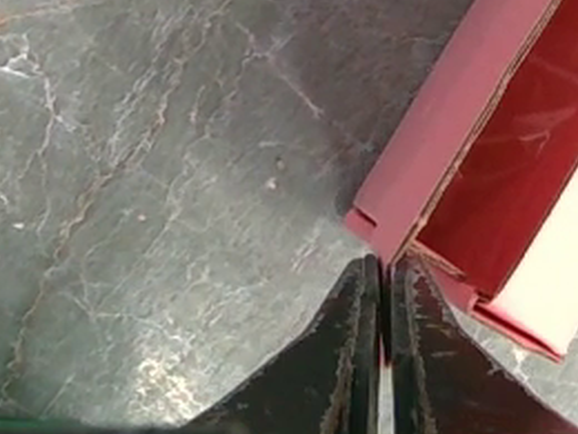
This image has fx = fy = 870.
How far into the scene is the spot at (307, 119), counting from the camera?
The spot at (307, 119) has a depth from the camera of 232 millimeters.
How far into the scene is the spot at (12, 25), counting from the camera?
The spot at (12, 25) has a depth from the camera of 211 millimeters.
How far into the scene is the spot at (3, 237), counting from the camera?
The spot at (3, 237) has a depth from the camera of 224 millimeters.
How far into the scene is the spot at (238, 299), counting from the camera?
The spot at (238, 299) has a depth from the camera of 241 millimeters.
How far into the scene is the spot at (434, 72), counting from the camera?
The spot at (434, 72) has a depth from the camera of 232 millimeters.
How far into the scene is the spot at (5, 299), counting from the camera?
The spot at (5, 299) has a depth from the camera of 227 millimeters.
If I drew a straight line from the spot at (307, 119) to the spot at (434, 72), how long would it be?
Going straight from the spot at (307, 119) to the spot at (434, 72) covers 36 millimeters.
